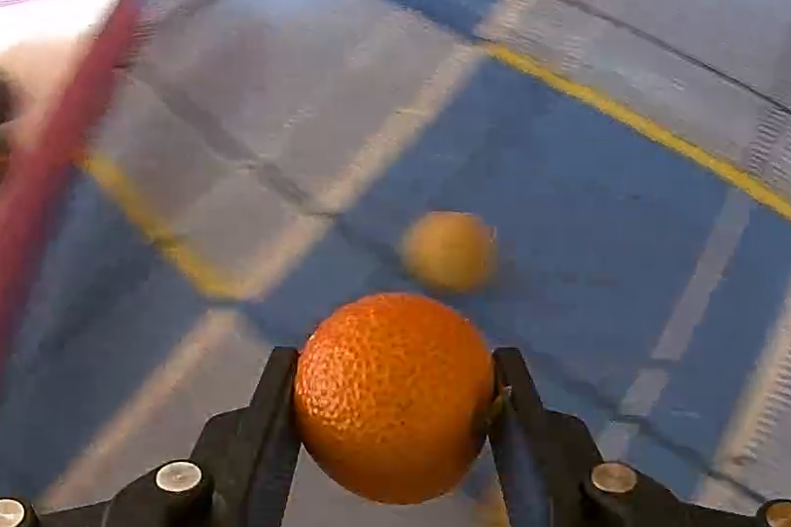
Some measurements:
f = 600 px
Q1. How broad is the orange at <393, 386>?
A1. 0.035 metres

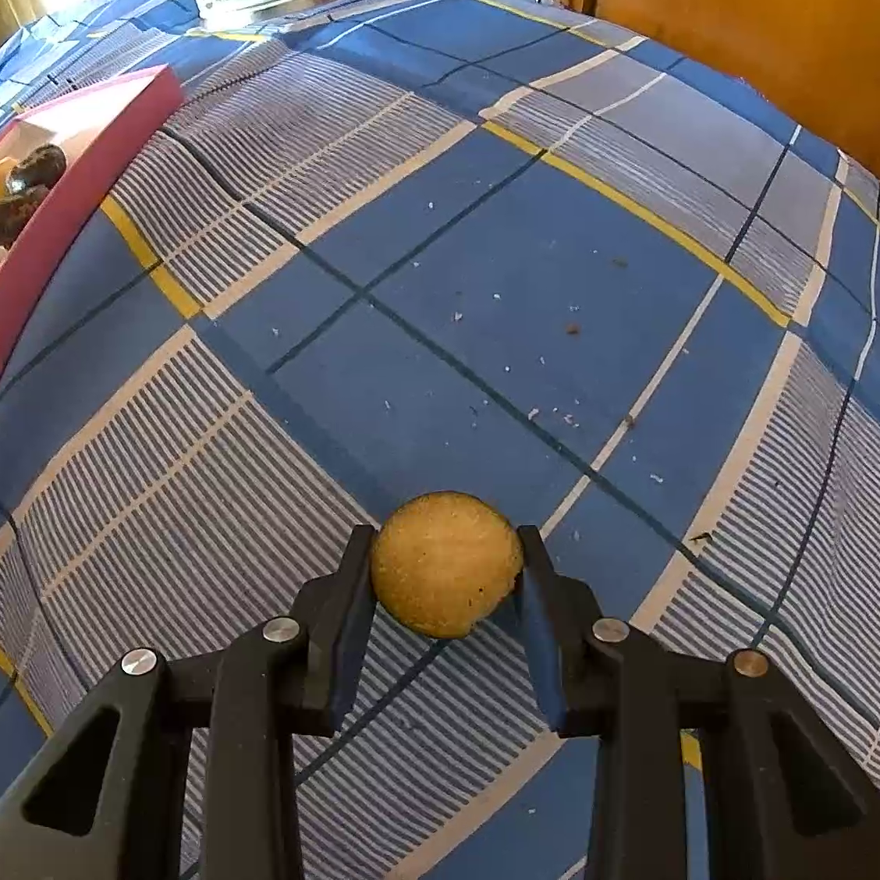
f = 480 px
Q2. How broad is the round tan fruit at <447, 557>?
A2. 0.034 metres

